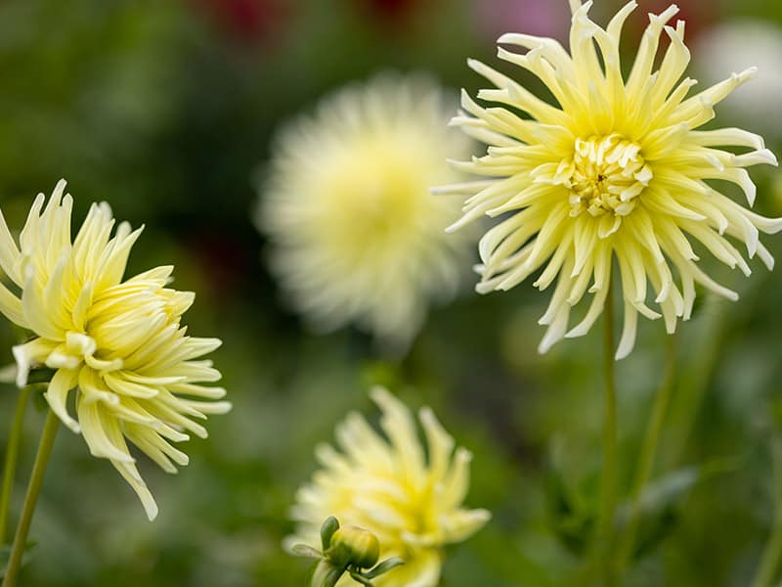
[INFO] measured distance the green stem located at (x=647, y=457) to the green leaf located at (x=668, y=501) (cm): 5.3
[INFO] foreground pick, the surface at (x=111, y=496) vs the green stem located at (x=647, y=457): green stem located at (x=647, y=457)
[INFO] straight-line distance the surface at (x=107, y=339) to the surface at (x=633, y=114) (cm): 24.5
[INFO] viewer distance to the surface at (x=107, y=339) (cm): 66.4
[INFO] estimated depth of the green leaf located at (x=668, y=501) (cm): 81.8
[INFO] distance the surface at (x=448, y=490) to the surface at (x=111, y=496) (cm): 39.7
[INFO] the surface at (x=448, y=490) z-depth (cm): 80.3
